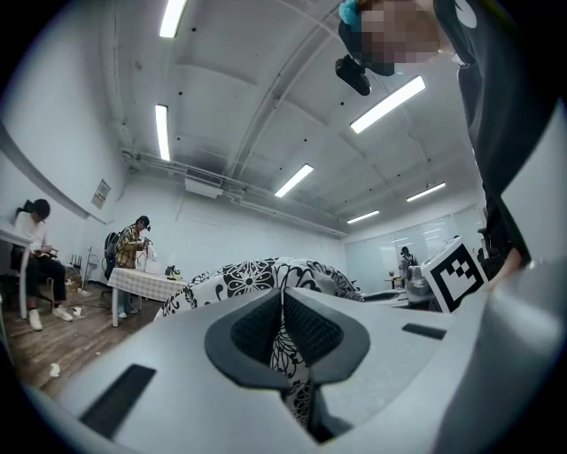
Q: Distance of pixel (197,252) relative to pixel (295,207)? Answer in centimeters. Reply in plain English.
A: I'd say 357 centimetres.
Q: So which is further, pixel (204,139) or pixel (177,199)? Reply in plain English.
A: Pixel (177,199) is deeper.
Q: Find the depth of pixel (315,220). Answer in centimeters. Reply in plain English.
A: 537 centimetres, roughly.
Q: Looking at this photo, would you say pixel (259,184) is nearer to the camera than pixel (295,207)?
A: yep
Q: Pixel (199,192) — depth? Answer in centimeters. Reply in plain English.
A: The depth is 325 centimetres.
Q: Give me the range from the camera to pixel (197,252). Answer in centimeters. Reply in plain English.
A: That's 304 centimetres.
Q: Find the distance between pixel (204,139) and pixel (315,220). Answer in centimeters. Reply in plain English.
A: My estimate is 461 centimetres.
